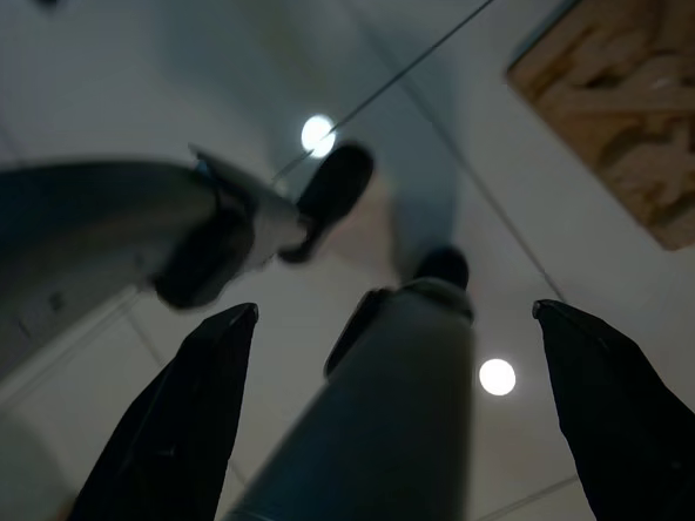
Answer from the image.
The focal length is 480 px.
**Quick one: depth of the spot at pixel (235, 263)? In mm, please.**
319

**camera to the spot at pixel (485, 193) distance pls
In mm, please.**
588

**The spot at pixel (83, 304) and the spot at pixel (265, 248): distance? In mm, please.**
173

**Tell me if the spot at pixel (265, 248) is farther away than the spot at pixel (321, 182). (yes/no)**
no

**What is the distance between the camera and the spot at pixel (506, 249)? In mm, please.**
591

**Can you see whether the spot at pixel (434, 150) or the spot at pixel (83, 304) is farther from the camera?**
spot at pixel (434, 150)

